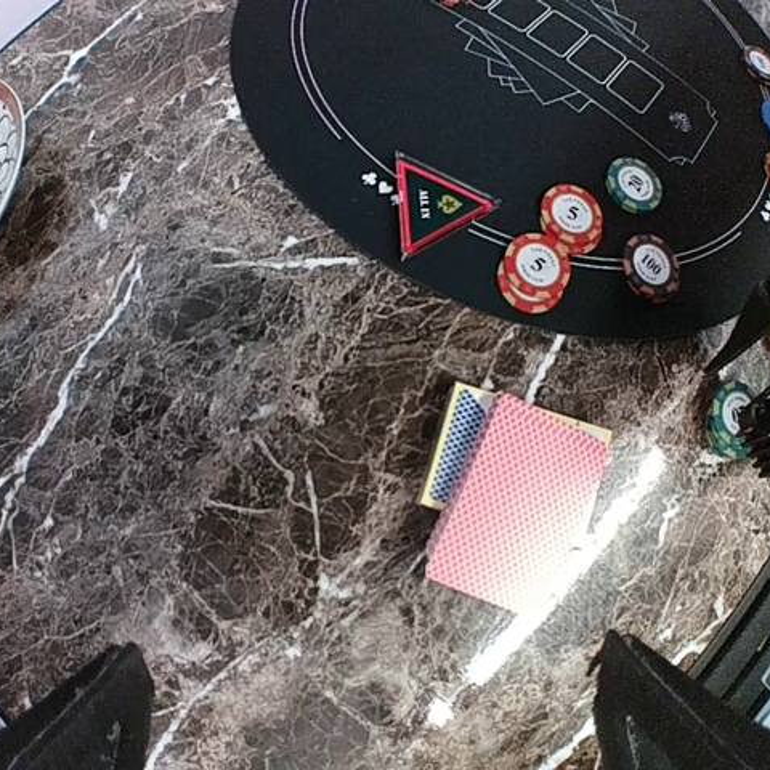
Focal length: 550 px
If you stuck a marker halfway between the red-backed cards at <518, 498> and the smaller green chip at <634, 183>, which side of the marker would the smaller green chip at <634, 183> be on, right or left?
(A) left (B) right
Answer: (B) right
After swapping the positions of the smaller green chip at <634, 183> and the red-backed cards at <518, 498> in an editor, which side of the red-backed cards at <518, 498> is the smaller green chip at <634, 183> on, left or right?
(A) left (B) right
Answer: (A) left
